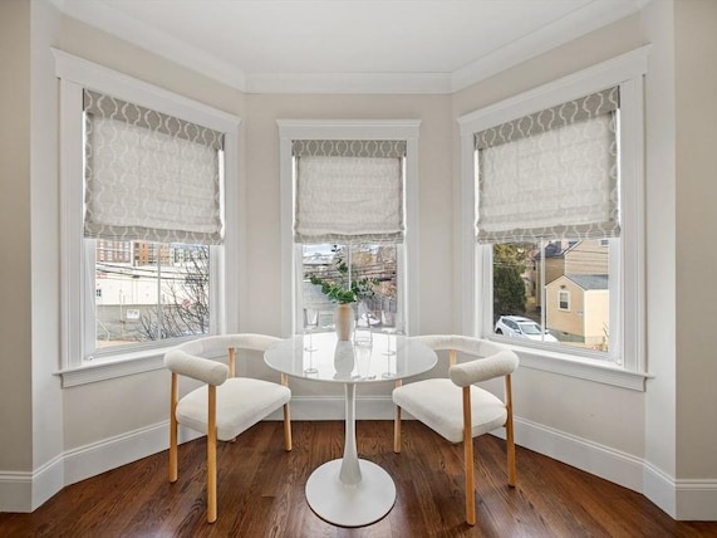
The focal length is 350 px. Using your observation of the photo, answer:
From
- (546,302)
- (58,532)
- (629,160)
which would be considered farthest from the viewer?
(546,302)

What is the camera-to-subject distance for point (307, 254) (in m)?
2.70

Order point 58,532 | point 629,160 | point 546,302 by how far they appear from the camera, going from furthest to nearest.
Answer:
point 546,302
point 629,160
point 58,532

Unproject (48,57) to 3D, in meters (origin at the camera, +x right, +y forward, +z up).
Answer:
(-1.62, 1.78, 1.10)

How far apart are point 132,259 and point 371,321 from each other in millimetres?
1718

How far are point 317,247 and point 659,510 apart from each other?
2.46 metres

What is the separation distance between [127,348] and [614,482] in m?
2.95

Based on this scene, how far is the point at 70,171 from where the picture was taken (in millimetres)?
1874

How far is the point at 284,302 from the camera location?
2619mm

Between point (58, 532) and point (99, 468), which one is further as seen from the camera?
point (99, 468)

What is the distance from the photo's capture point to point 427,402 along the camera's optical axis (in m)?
1.84

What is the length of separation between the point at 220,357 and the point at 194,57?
2.08 meters

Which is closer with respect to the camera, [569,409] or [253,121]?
[569,409]

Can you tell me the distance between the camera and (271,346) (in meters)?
2.03

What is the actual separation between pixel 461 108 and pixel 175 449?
2.89m

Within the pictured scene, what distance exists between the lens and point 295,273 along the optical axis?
2672 millimetres

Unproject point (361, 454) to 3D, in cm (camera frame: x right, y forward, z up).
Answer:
(1, 219, -117)

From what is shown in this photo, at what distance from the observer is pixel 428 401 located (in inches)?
72.6

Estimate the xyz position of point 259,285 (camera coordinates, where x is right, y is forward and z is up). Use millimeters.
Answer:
(-759, 2631, -130)

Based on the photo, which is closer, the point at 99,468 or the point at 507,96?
the point at 99,468

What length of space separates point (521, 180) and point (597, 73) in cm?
67

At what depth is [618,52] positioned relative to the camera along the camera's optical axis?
1.94 metres

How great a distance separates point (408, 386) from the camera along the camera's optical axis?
80.3 inches
